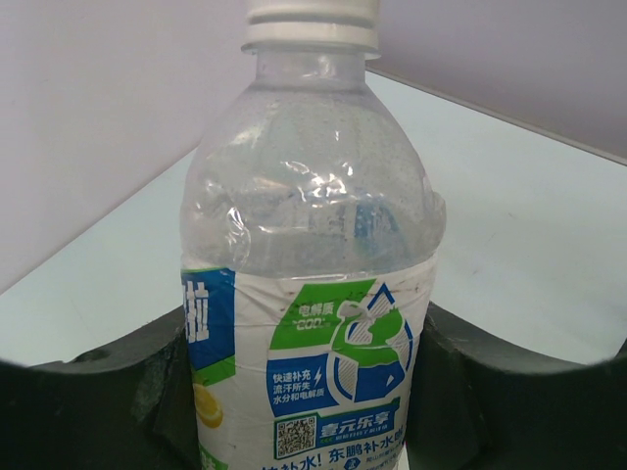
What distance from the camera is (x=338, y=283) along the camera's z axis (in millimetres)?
84

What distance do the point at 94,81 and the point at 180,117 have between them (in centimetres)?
15.4

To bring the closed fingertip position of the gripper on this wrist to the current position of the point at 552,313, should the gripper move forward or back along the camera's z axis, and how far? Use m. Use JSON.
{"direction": "forward", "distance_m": 0.295}

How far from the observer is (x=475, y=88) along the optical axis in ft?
2.304

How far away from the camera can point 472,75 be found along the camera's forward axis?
68.9cm

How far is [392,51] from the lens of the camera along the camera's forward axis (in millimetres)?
785

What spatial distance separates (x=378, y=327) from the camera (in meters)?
0.090

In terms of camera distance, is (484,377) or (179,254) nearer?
(484,377)

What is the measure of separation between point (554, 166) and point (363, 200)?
0.592 metres

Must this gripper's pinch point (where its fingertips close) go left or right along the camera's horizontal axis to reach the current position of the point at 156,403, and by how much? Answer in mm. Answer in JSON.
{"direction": "left", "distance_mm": 30}

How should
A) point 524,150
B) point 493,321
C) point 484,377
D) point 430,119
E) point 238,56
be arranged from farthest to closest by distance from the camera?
point 238,56, point 430,119, point 524,150, point 493,321, point 484,377

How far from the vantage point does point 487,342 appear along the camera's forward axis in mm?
85

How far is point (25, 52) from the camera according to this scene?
496 mm

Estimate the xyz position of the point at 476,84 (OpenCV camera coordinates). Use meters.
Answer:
(0.292, -0.280, 0.695)

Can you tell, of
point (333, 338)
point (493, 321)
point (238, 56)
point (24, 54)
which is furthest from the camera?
point (238, 56)

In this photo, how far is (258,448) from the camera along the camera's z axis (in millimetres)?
92

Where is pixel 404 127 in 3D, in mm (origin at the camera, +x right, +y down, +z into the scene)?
(152, -191, 663)

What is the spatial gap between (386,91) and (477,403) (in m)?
0.737

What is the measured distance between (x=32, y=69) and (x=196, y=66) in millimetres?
243

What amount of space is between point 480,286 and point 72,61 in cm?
63.5

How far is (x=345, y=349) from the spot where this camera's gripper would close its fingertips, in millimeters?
63

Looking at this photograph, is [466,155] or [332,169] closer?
[332,169]

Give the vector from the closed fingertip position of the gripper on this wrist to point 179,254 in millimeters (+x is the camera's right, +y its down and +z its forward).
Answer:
(-212, 8, 448)

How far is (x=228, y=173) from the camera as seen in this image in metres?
0.086

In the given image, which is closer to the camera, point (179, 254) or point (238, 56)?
point (179, 254)

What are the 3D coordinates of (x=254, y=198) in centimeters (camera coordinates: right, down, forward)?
(-1.4, -0.9, 8.3)

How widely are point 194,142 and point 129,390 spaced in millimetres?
736
